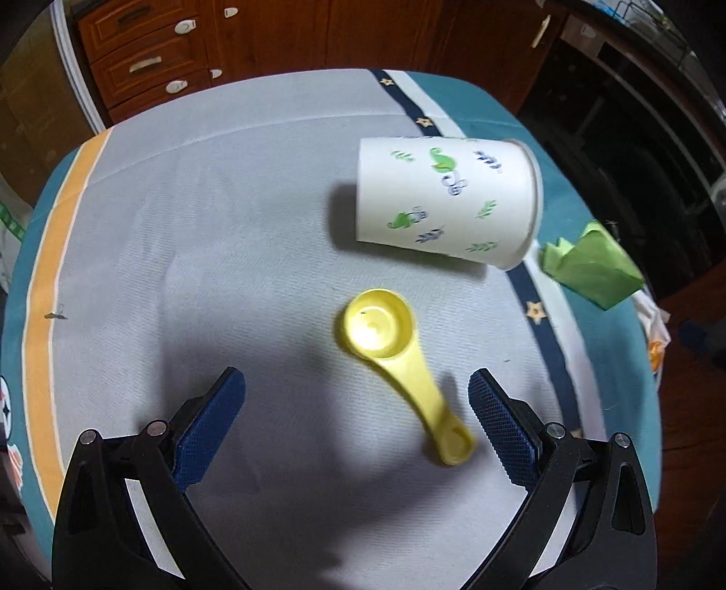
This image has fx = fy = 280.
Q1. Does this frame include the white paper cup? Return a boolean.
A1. true

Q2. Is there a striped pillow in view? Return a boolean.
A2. false

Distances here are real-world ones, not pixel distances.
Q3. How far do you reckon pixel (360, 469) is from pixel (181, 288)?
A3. 128mm

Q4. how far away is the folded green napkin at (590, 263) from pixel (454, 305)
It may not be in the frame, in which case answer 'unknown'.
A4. 105mm

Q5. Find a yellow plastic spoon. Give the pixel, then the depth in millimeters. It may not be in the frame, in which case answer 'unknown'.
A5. (399, 359), 118mm

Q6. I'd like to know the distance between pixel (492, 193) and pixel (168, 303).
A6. 167mm

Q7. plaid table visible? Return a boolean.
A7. false

